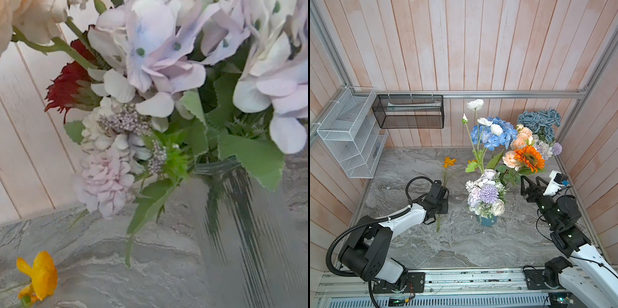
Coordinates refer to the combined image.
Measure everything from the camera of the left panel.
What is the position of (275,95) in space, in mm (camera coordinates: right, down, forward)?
(50, -25, 184)

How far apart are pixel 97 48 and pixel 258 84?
0.086 m

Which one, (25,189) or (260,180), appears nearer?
(260,180)

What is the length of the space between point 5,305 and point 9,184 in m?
0.227

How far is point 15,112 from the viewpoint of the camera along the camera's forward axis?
1.938 feet

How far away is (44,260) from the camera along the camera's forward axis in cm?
50.3

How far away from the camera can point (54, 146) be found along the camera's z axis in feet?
2.050

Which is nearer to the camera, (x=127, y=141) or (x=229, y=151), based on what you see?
(x=127, y=141)

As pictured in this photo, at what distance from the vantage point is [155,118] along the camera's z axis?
0.646 feet

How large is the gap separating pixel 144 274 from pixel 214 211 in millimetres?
199

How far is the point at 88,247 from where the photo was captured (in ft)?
1.794

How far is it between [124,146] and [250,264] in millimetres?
185

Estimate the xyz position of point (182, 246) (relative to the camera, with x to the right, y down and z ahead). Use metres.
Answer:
(0.029, 0.109, 0.502)

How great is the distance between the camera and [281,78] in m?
0.185

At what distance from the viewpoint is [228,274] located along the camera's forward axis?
345 millimetres

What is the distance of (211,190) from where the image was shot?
0.310 metres
